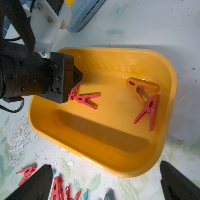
* **the spot at pixel <49, 150> behind the yellow box at <114, 141> (depth):** 2.3 inches.
* **the spot at pixel <139, 130> behind the spot at pixel <155, 64> (depth):** 1.1 inches.
* **range to the spot at pixel <152, 109>:** 7.4 inches.
* **depth of the spot at pixel <185, 138>:** 6.7 inches.
* **the spot at pixel <195, 94> observed depth:** 7.1 inches.
